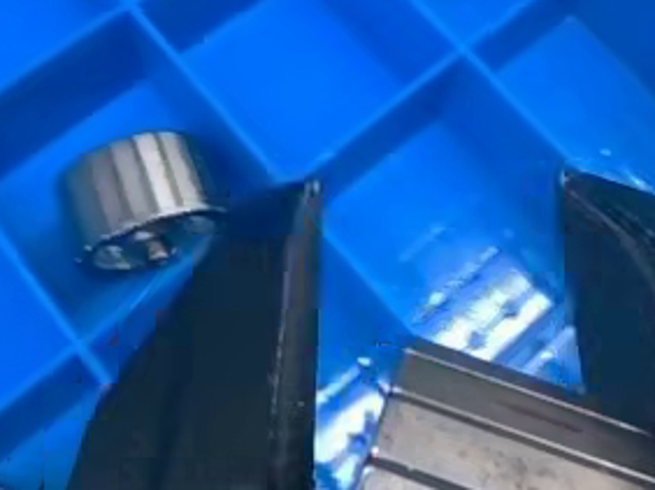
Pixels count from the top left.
Input: How much farther off is pixel column 61, row 242 than pixel column 212, row 388?
Output: 15.3 cm
Input: How far is pixel column 145, row 226 from where the picture was taken?
Output: 19.7 cm
Input: what depth is pixel column 110, row 268 at
Output: 21.1 cm
Input: Tell me the distance from the viewpoint to pixel column 268, row 444.
Output: 6.4 cm
